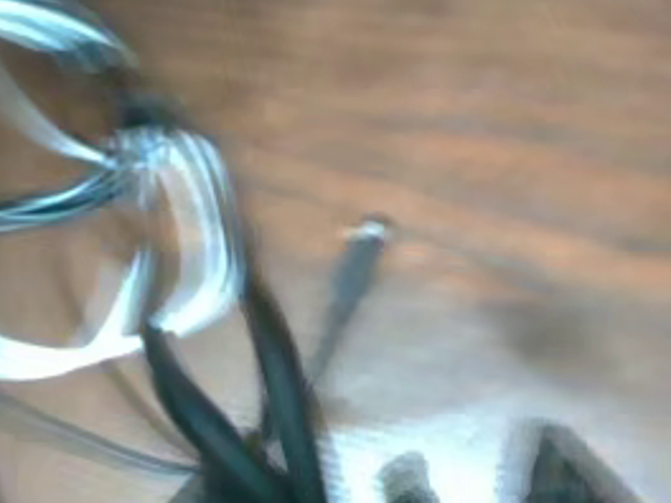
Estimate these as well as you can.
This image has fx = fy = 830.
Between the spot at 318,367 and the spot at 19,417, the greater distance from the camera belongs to the spot at 19,417.
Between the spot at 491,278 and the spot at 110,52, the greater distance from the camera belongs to the spot at 110,52.
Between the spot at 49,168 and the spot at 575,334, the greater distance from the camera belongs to the spot at 49,168.
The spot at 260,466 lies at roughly 29.1 cm from the camera.
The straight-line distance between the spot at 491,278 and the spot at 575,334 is 3.1 cm.
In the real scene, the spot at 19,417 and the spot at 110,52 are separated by 14.8 cm, point to point.
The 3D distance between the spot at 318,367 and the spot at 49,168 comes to 13.7 cm.
